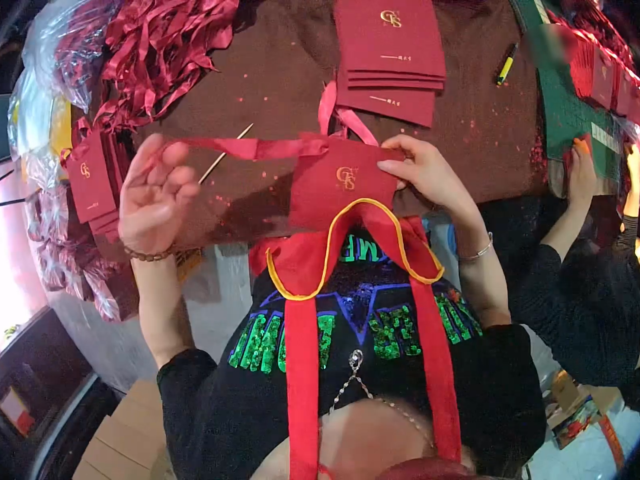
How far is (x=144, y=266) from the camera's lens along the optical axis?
0.768ft

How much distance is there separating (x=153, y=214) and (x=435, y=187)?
0.977 feet

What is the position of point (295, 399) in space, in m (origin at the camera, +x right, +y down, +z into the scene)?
(-0.017, 0.112, 0.147)

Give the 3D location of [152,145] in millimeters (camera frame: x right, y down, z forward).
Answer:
(-121, -69, 138)

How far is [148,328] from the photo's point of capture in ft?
0.852

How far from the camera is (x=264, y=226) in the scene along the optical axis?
0.358 m

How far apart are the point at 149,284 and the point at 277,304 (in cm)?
17.6

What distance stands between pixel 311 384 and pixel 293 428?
0.120ft

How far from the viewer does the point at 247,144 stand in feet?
0.692

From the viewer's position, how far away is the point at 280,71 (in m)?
0.289

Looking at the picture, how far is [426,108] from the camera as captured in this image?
288mm

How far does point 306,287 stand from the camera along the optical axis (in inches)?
8.19

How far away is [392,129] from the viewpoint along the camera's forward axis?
316mm

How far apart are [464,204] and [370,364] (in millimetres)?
217

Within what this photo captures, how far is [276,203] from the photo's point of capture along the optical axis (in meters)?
0.346

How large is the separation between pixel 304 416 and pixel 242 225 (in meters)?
0.286

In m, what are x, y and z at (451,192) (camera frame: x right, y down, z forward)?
(0.158, -0.057, 0.262)
